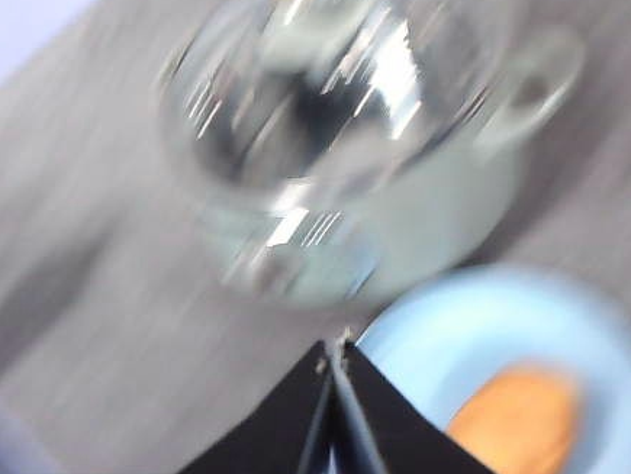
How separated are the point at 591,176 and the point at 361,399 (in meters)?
0.44

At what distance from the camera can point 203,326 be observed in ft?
1.68

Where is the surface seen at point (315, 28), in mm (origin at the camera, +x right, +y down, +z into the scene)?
(0, -132, 411)

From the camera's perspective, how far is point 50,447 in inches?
19.37

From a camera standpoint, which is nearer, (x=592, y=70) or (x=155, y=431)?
(x=155, y=431)

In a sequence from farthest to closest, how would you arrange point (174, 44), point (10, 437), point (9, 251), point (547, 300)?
1. point (174, 44)
2. point (9, 251)
3. point (10, 437)
4. point (547, 300)

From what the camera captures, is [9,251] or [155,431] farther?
[9,251]

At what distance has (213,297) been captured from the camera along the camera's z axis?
0.53 m

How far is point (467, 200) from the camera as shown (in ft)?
1.34

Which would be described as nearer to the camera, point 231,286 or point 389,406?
point 389,406

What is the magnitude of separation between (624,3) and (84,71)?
0.58 metres

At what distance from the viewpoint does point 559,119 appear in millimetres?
526

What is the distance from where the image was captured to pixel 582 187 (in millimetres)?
482

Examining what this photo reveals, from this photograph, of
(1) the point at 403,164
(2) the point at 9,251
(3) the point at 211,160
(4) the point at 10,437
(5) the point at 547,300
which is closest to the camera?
(1) the point at 403,164

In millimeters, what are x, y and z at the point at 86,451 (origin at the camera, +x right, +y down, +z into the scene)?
(-165, 155, 481)

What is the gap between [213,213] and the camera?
16.57 inches

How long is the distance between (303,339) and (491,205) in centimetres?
16.5

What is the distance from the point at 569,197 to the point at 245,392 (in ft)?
0.91

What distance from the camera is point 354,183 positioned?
370mm

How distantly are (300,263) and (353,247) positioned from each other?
35mm

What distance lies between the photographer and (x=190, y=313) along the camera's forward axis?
52.5cm

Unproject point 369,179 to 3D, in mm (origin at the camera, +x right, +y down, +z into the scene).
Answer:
(30, -33, 367)

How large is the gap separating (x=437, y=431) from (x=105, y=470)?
1.414 feet
